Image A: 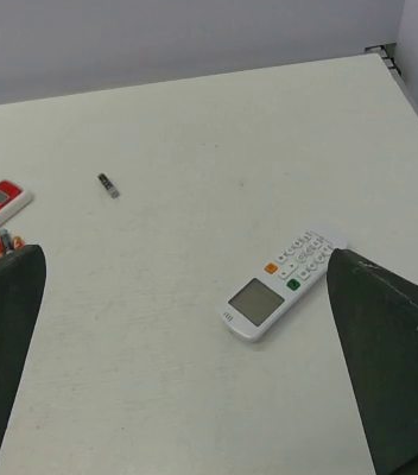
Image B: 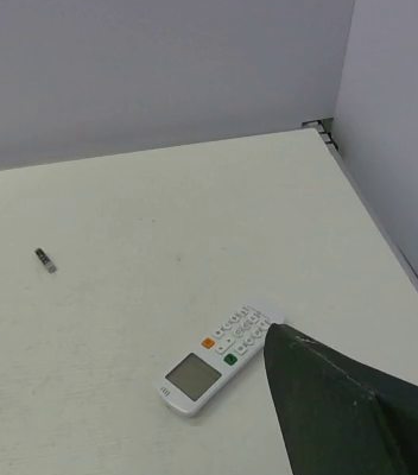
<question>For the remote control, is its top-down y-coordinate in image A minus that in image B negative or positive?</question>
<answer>Negative.</answer>
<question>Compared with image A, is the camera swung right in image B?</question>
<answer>Yes.</answer>
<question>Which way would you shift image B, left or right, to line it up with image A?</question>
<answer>Right.</answer>
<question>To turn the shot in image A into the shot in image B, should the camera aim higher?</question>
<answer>Yes.</answer>
